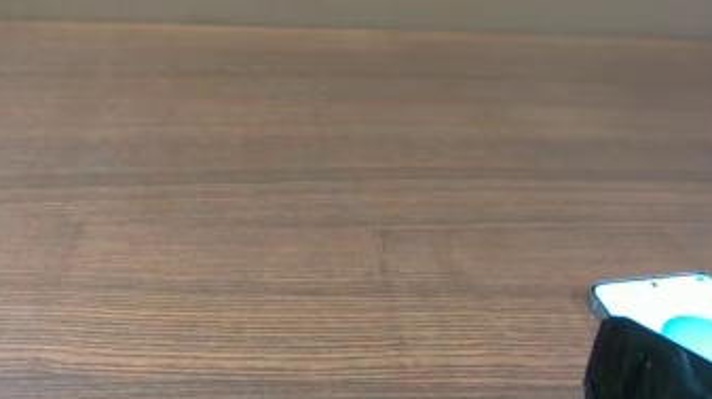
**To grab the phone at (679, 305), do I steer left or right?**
right

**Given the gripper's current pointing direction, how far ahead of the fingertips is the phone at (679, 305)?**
0.186 m

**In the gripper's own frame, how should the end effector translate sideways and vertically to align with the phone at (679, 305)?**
right by 0.201 m, down by 0.161 m

